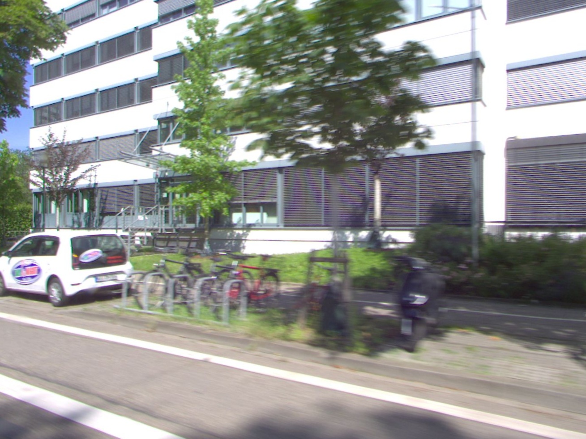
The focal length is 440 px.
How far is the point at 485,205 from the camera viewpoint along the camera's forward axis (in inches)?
644

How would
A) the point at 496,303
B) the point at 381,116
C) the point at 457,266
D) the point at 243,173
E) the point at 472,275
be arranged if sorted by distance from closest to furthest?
the point at 381,116 < the point at 496,303 < the point at 472,275 < the point at 457,266 < the point at 243,173

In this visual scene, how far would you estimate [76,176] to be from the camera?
91.2ft

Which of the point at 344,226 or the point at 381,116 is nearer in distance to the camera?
the point at 381,116

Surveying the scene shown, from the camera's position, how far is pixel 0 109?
18274 millimetres

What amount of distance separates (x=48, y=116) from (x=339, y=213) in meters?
26.6

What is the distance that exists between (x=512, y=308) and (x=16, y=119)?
1903 cm

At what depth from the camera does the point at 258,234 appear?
20.3 m

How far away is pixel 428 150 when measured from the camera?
1576cm

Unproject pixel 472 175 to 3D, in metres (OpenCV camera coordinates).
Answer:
(6.84, -1.60, 16.42)

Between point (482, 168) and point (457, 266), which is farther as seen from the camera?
point (482, 168)

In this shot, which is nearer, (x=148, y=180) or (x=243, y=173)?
(x=243, y=173)

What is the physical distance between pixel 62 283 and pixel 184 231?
39.2 ft

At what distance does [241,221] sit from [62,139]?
18826 mm

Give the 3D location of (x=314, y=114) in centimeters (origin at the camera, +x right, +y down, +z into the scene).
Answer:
(30, -135, 588)

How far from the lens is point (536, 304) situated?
8282 mm

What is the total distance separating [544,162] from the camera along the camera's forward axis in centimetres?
1520

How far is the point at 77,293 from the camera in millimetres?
10601

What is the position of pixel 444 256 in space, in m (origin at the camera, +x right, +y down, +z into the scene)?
(3.72, 0.88, 10.56)

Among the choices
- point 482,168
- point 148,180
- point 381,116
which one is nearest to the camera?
point 381,116

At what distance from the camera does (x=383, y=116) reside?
21.9 feet

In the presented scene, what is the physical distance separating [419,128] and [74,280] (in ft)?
39.9

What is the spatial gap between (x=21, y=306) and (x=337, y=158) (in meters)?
7.22
